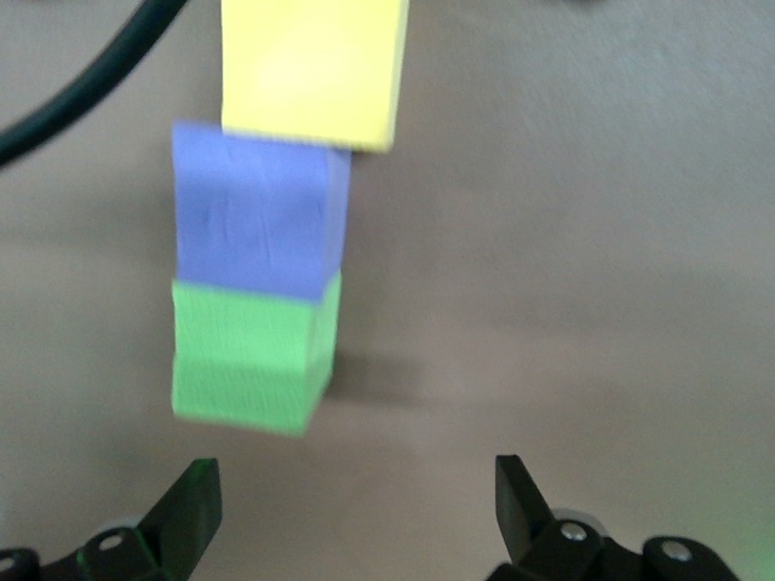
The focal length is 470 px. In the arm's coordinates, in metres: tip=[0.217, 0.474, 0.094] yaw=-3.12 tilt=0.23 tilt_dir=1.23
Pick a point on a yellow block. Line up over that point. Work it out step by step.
Yellow block: pixel (314, 70)
Where the gripper would land: (382, 348)
Offset right in the image ≈ -0.016 m
Offset up in the image ≈ 0.130 m
Image right, in the arm's axes = (cos(yaw), sin(yaw)) = (cos(-3.12), sin(-3.12)) = (-1.000, -0.022)
Image up, in the arm's axes = (-sin(yaw), cos(yaw)) = (0.022, -1.000)
Move = offset right · image right + offset up · image up = -0.016 · (-1.000, -0.022) + 0.130 · (0.022, -1.000) = (0.019, -0.130) m
Target = tip + move = (0.217, 0.474) + (0.019, -0.130) = (0.236, 0.344) m
Distance to move = √(0.019² + (-0.130)²) = 0.131 m
Lined up before the move (within 0.02 m)? 0.131 ≥ 0.02, so no
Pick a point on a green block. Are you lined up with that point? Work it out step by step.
Green block: pixel (251, 355)
Where the gripper would land: (382, 348)
Offset right in the image ≈ -0.047 m
Offset up in the image ≈ 0.025 m
Image right, in the arm's axes = (cos(yaw), sin(yaw)) = (cos(-3.12), sin(-3.12)) = (-1.000, -0.022)
Image up, in the arm's axes = (-sin(yaw), cos(yaw)) = (0.022, -1.000)
Move = offset right · image right + offset up · image up = -0.047 · (-1.000, -0.022) + 0.025 · (0.022, -1.000) = (0.048, -0.024) m
Target = tip + move = (0.217, 0.474) + (0.048, -0.024) = (0.265, 0.450) m
Distance to move = √(0.048² + (-0.024)²) = 0.054 m
Lined up (within 0.02 m)? 0.054 ≥ 0.02, so no
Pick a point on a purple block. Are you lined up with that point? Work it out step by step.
Purple block: pixel (257, 208)
Where the gripper would land: (382, 348)
Offset right in the image ≈ -0.040 m
Offset up in the image ≈ 0.084 m
Image right, in the arm's axes = (cos(yaw), sin(yaw)) = (cos(-3.12), sin(-3.12)) = (-1.000, -0.022)
Image up, in the arm's axes = (-sin(yaw), cos(yaw)) = (0.022, -1.000)
Move = offset right · image right + offset up · image up = -0.040 · (-1.000, -0.022) + 0.084 · (0.022, -1.000) = (0.042, -0.083) m
Target = tip + move = (0.217, 0.474) + (0.042, -0.083) = (0.259, 0.391) m
Distance to move = √(0.042² + (-0.083)²) = 0.093 m
Lined up (within 0.02 m)? 0.093 ≥ 0.02, so no
